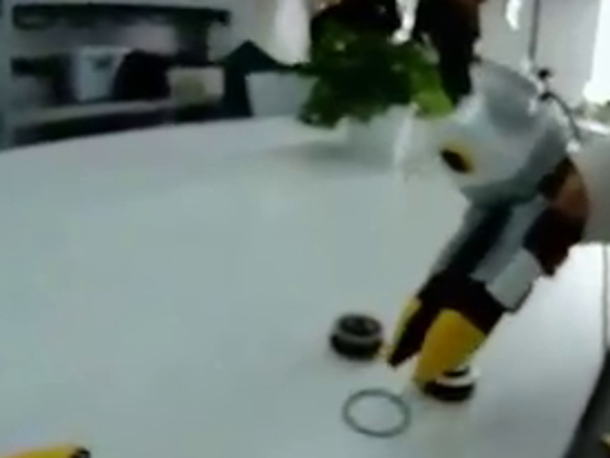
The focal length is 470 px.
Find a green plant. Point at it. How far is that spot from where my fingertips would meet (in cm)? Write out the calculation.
Where the fingertips would meet: pixel (346, 452), depth: about 11.6 cm
Green plant: pixel (365, 76), depth: about 92.0 cm
Forward = object depth - fingertip depth = 92.0 - 11.6 = 80.4 cm
Right of the fingertips: about 6.2 cm
Down from the fingertips: about -37.6 cm
Total distance = sqrt(forward^2 + right^2 + down^2) = sqrt(80.4^2 + 6.2^2 + (-37.6)^2) = 89.0 cm
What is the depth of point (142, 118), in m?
2.531
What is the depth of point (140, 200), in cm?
66.3
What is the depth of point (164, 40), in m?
2.603
